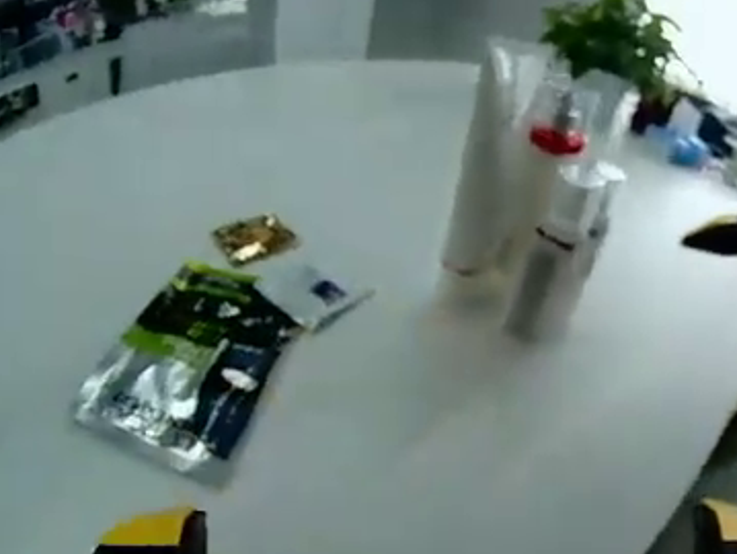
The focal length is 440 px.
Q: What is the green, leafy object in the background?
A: A plant.
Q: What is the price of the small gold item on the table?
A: The photo does not show its price, so it cannot be determined.
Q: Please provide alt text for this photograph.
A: Several packets and upright containers stand or lie on a white table, with a plant in the background.
Q: From this vantage point, how far off is the small white packet at pixel 313,294 in inches? Reply in plain English.
A: It's roughly 12.1 in from the lens.
